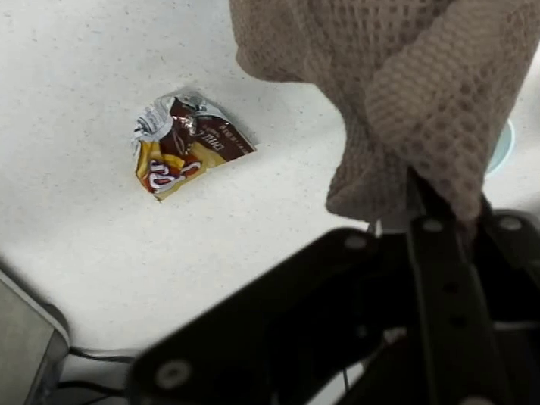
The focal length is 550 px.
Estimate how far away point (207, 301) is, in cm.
72.2
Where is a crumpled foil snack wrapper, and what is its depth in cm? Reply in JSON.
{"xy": [188, 140], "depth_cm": 51.0}
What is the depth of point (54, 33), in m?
0.482
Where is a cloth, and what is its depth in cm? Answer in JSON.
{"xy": [395, 13], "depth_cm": 15.1}
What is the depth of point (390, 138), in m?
0.141
